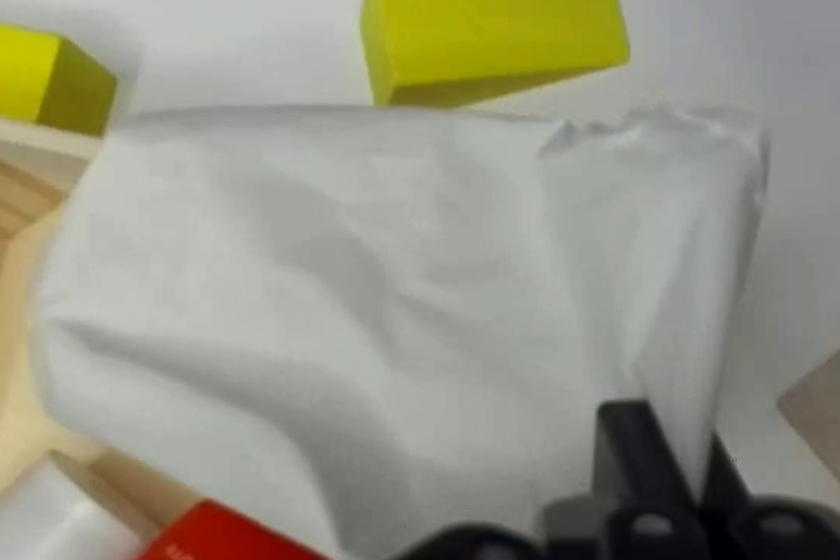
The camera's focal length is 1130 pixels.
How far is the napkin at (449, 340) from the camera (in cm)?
16.7
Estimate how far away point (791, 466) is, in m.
0.256
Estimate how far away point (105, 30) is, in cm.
29.8
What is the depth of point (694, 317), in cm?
15.9
